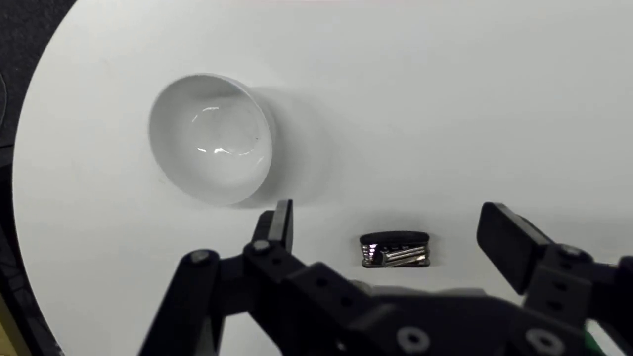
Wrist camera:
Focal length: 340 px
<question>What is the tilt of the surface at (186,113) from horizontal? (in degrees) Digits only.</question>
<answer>63</answer>
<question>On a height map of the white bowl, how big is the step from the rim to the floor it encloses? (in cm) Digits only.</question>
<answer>7</answer>
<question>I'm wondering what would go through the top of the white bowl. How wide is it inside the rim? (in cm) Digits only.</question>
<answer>13</answer>
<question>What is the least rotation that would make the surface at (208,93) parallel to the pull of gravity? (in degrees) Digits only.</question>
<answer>28</answer>
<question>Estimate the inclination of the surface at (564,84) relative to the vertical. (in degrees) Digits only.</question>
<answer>90</answer>
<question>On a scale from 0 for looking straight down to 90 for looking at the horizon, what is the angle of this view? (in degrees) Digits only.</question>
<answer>23</answer>
